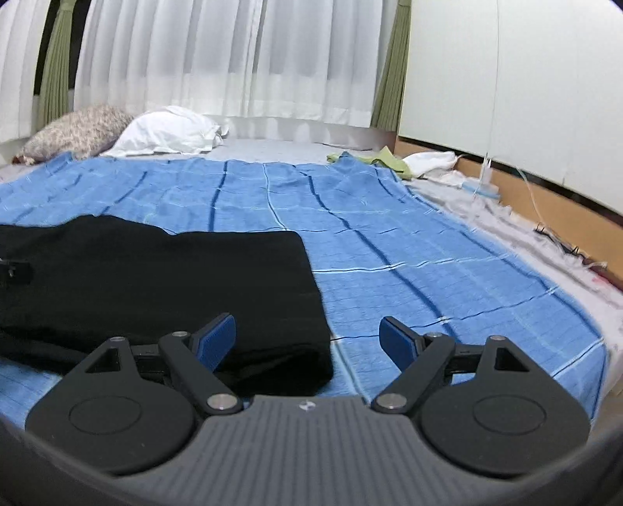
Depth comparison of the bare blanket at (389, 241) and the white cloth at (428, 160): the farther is the white cloth.
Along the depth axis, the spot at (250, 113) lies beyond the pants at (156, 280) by 132.4 cm.
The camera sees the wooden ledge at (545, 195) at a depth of 61.6 cm.
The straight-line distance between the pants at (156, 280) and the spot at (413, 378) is 24.6 cm.
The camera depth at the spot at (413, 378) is 6.4 cm.
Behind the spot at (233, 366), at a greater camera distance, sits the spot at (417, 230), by 29.6 cm.
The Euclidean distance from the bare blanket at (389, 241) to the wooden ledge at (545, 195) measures 61.6 cm.
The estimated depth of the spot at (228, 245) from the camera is 31.2 cm.
